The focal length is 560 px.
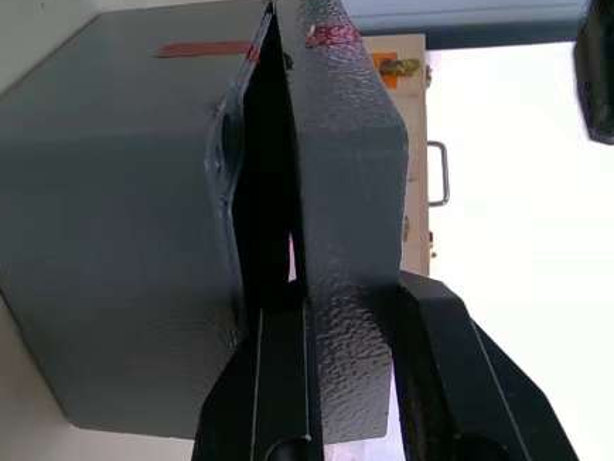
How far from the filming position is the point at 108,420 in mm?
107

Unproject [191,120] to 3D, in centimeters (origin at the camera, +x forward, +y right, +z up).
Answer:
(7.8, -1.6, 1.5)

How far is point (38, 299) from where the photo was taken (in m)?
0.088

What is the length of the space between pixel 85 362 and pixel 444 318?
6.3 centimetres

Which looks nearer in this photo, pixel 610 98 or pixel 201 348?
pixel 201 348

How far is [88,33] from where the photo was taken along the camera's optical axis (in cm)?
11.8

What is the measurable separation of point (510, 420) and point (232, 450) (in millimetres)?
32

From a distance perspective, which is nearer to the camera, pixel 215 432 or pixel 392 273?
pixel 215 432

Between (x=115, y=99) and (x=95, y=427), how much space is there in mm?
67

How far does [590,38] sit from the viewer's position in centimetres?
14.7

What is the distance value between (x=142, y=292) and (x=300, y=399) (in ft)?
0.110

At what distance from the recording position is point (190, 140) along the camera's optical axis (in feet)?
0.244

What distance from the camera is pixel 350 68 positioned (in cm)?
11.0

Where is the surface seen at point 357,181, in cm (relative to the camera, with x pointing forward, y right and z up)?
(8.5, 0.7, 0.7)

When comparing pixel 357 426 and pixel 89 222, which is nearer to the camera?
pixel 89 222

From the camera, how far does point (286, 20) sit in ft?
0.465

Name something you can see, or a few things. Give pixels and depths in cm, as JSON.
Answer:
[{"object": "lid", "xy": [338, 136], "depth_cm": 8.3}]

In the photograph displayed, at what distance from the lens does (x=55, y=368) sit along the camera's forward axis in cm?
9.9
